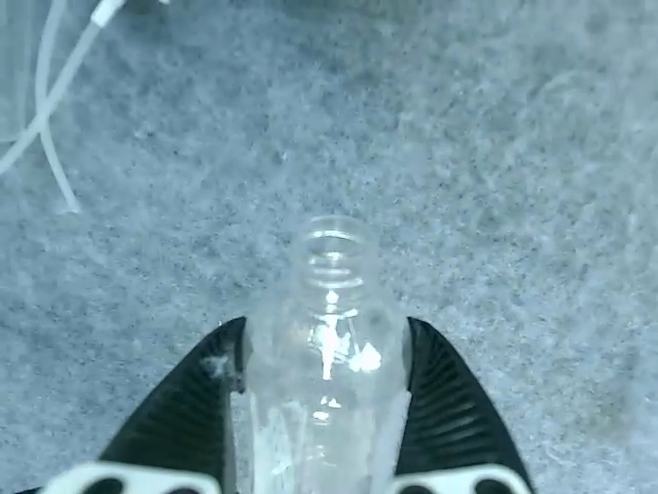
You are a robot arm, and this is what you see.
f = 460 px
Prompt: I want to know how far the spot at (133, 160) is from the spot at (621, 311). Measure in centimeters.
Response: Between the spot at (133, 160) and the spot at (621, 311), the distance is 19.2 centimeters.

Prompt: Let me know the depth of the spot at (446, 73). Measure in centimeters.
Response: The depth of the spot at (446, 73) is 15.1 centimeters.

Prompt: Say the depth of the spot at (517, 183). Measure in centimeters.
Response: The distance between the lens and the spot at (517, 183) is 16.4 centimeters.

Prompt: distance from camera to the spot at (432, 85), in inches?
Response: The estimated depth of the spot at (432, 85) from the camera is 6.0 inches.

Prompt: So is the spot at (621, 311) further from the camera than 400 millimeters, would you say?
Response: No.

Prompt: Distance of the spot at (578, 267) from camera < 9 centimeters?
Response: No.

